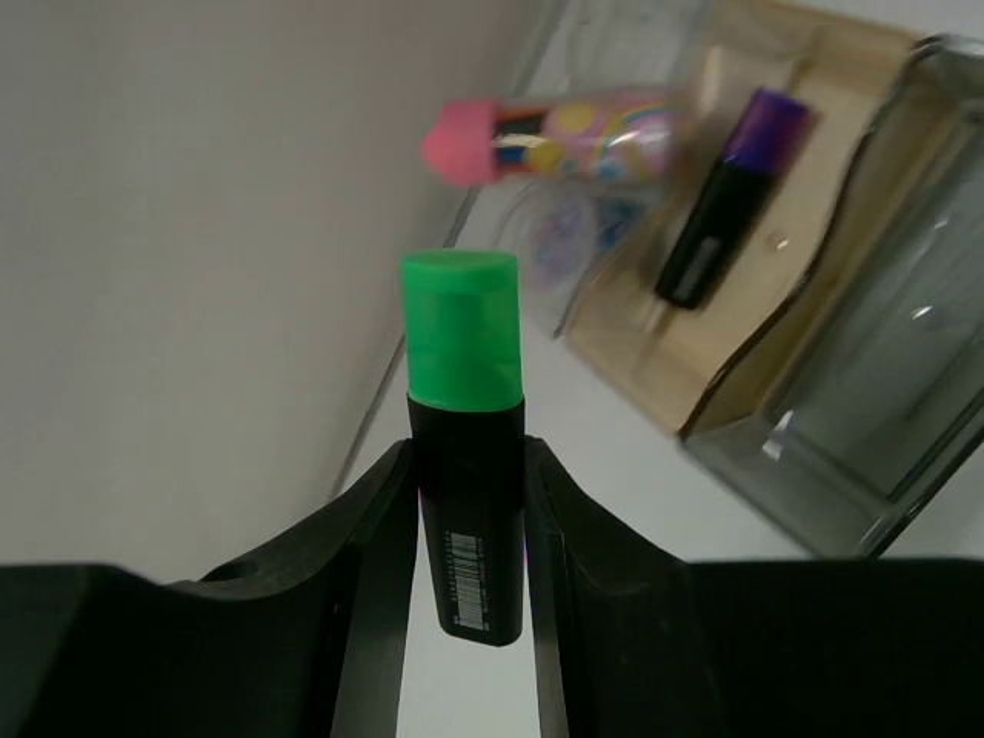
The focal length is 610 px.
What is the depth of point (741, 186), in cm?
27.2
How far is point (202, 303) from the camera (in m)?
0.42
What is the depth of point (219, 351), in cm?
46.2
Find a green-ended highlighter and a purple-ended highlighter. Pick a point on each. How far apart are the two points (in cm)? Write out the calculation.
Green-ended highlighter: pixel (458, 292), depth ≈ 11.7 cm
Purple-ended highlighter: pixel (746, 172), depth ≈ 26.9 cm
Gap in the image plane ≈ 14.0 cm
Depth gap = 26.9 - 11.7 = 15.2 cm
Straight-line distance = √(gap in the image plane² + depth gap²) = √(14.0² + 15.2²) = 20.7 cm
